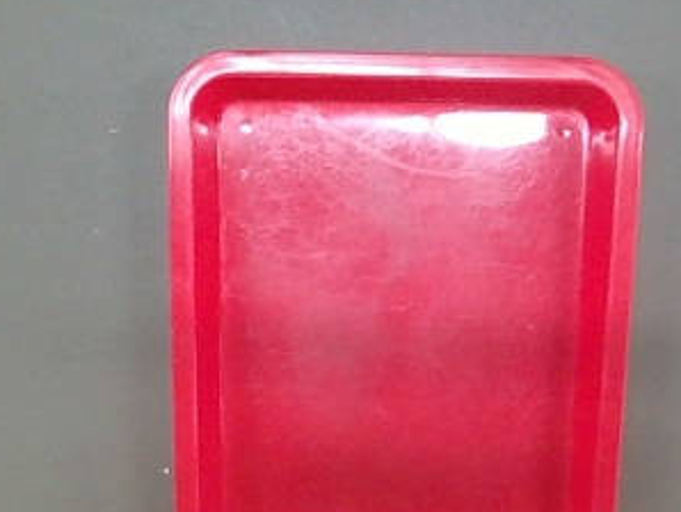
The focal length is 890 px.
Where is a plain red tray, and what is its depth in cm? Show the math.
Location: (405, 227)
Opposite edges: (175, 332), (625, 339)
Apparent size = sqrt((625 - 175)^2 + (339 - 332)^2) = 450 px
Actual size ≈ 26.2 cm
Depth = focal length * actual size / apparent size = 890 * 26.2 / 450 = 51.8 cm
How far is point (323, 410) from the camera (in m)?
0.548
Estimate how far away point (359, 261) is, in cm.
53.1
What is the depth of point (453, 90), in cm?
49.8
